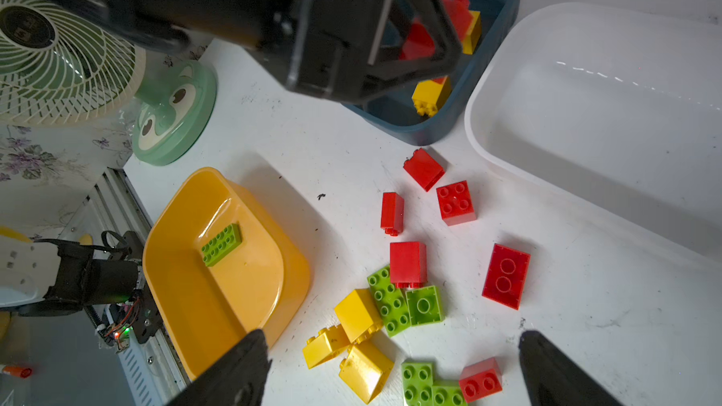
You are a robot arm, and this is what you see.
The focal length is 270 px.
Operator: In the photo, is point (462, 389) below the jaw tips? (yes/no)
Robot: Yes.
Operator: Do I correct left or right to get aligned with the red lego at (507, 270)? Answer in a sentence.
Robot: For the red lego at (507, 270), it's right.
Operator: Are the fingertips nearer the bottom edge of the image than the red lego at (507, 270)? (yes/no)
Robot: Yes.
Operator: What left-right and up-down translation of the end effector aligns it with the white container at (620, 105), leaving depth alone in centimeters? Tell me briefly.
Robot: 23.3 centimeters right and 3.8 centimeters up.
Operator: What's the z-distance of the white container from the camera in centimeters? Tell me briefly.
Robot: Estimated at 27.1 centimeters.
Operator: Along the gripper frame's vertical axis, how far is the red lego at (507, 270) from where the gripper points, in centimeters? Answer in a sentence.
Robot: Go 8.8 centimeters down.
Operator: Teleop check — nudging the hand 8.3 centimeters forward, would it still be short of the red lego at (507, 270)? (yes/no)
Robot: yes
